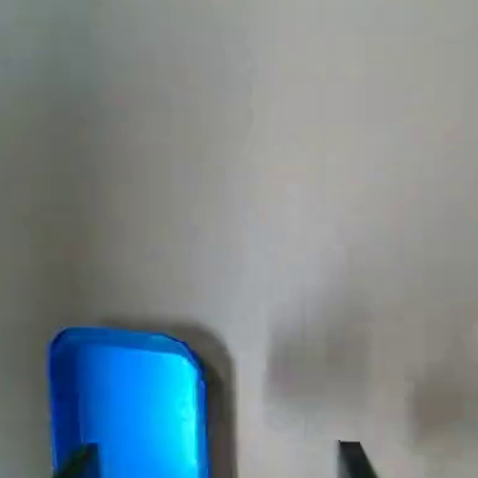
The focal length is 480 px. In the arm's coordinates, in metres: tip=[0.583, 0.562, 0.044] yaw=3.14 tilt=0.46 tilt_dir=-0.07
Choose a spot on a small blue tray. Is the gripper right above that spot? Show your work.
Small blue tray: at (129, 442)
Going straight down, the gripper lands at: (272, 412)
Offset right in the image ≈ -0.072 m
Offset up in the image ≈ -0.024 m
Image right, in the arm's axes = (cos(yaw), sin(yaw)) = (cos(3.14), sin(3.14)) = (-1.000, 0.002)
Image up, in the arm's axes = (-sin(yaw), cos(yaw)) = (-0.002, -1.000)
Move = offset right × image right + offset up × image up = -0.072 × (-1.000, 0.002) + (-0.024) × (-0.002, -1.000) = (0.072, 0.024) m
Target = tip + move = (0.583, 0.562) + (0.072, 0.024) = (0.655, 0.586) m
Length of the move = √(0.072² + 0.024²) = 0.076 m
Lined up (within 0.02 m)? 0.076 ≥ 0.02, so no
